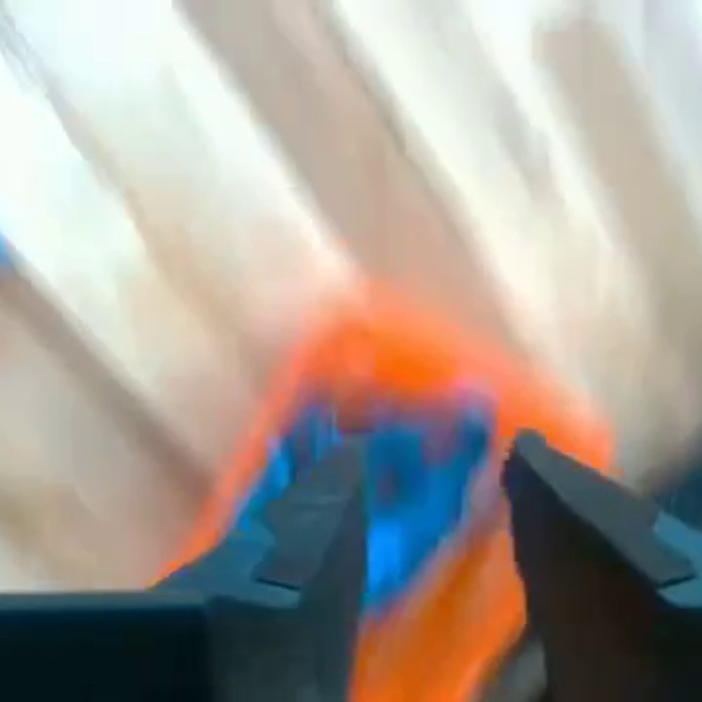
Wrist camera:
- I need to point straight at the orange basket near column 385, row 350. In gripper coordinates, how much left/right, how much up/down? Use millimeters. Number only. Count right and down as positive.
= -12, 27
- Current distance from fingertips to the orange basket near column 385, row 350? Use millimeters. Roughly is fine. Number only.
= 130
